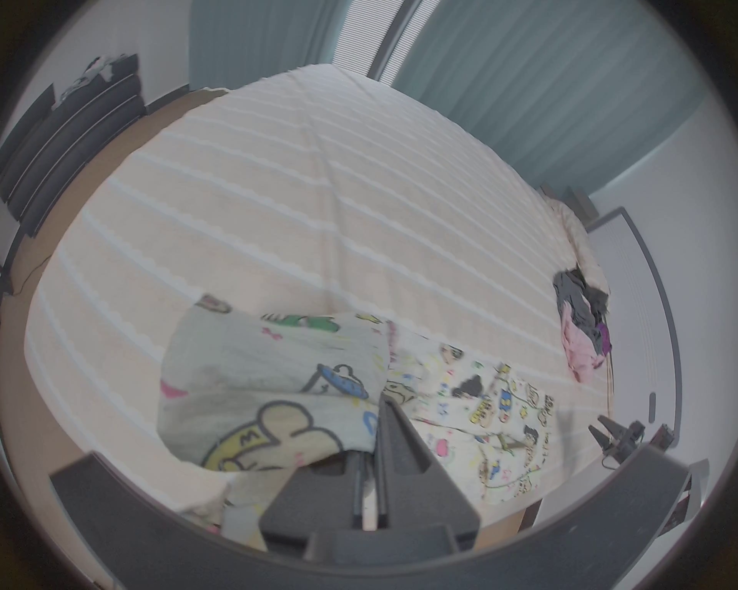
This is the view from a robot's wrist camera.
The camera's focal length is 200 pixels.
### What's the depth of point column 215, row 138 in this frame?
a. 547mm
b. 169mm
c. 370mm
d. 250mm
d

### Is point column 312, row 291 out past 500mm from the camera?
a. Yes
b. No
b

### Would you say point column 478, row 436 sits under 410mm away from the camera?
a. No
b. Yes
b

